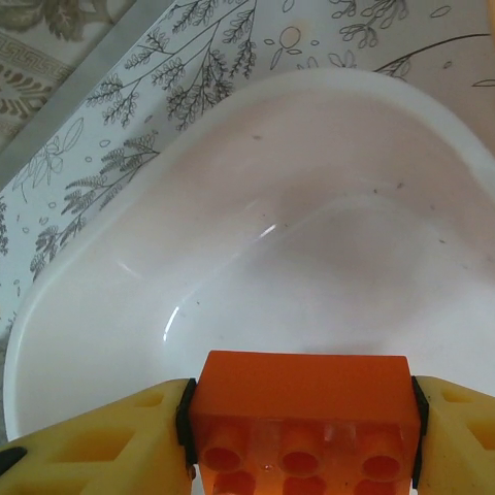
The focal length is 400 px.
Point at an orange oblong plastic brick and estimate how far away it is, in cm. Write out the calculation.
Location: (300, 397)
Edge pixels: (192, 423), (420, 423)
Span in the image = 420 − 192 = 228 px
Real span ≈ 4.5 cm
Distance = focal length × real span / span in the image = 400 × 4.5 / 228 = 7.9 cm
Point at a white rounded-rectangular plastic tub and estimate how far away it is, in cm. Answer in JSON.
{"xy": [119, 278], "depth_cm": 13.9}
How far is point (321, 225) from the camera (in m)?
0.153
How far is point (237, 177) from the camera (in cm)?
12.7
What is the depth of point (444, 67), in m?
0.142
